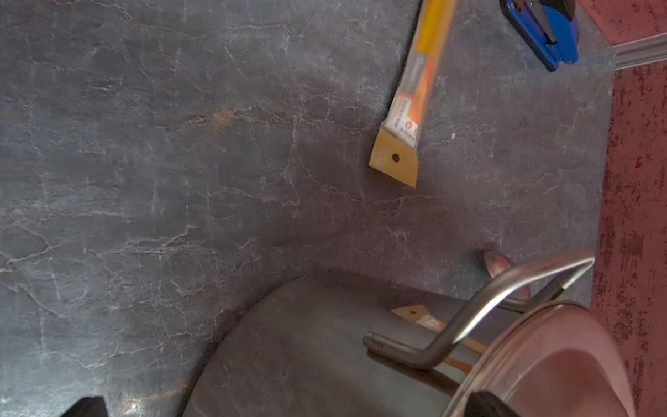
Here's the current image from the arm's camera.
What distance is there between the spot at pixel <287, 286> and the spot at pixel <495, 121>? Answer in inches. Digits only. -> 13.4
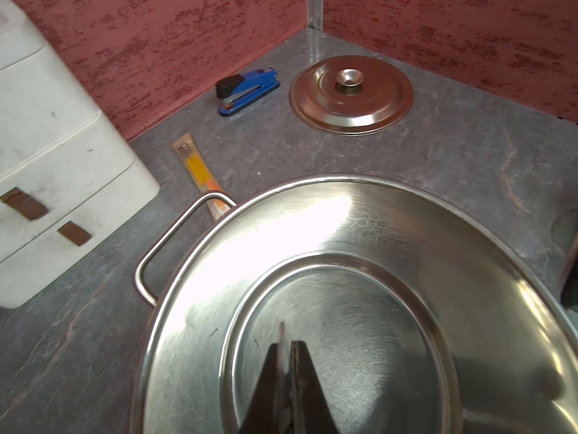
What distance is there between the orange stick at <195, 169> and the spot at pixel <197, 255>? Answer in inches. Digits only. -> 11.6
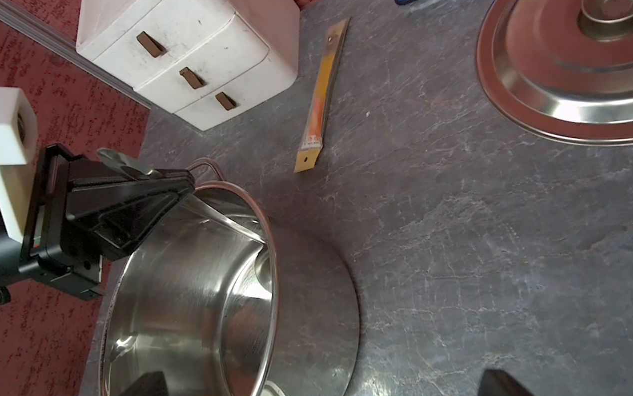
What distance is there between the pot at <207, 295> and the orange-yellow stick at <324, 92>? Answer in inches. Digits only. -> 13.4
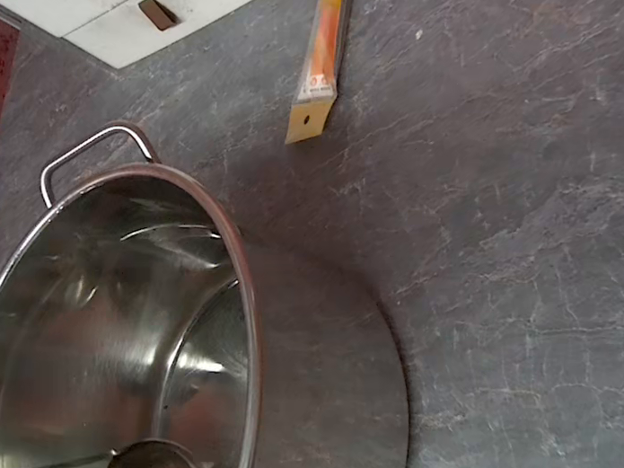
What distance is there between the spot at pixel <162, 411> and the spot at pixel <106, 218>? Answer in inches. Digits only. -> 6.8
